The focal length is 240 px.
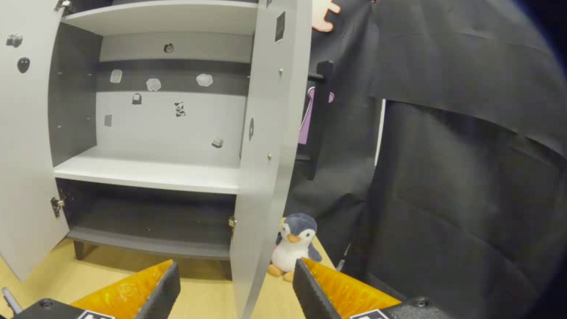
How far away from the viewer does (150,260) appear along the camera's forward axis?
593 millimetres

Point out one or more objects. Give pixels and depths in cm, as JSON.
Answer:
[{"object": "plush toy", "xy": [293, 244], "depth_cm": 63.5}]

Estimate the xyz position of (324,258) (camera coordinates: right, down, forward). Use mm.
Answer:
(157, 381, 741)

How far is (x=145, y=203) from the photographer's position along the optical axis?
0.721 m

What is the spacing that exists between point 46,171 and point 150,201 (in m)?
0.437

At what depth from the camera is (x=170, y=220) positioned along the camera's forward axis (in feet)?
2.237

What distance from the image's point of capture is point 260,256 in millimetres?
268

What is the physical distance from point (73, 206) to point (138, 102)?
424 mm

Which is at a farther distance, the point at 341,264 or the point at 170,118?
the point at 341,264

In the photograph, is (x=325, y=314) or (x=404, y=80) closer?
(x=325, y=314)

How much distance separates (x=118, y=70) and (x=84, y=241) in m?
0.613

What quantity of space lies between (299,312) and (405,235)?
571 millimetres

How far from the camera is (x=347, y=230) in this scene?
126.6 centimetres

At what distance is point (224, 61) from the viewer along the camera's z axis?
2.097 feet

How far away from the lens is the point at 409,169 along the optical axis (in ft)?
2.822

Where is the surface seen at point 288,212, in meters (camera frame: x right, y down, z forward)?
(0.032, 0.304, 1.171)

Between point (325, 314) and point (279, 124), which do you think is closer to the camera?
point (325, 314)

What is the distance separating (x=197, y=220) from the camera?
0.723 meters
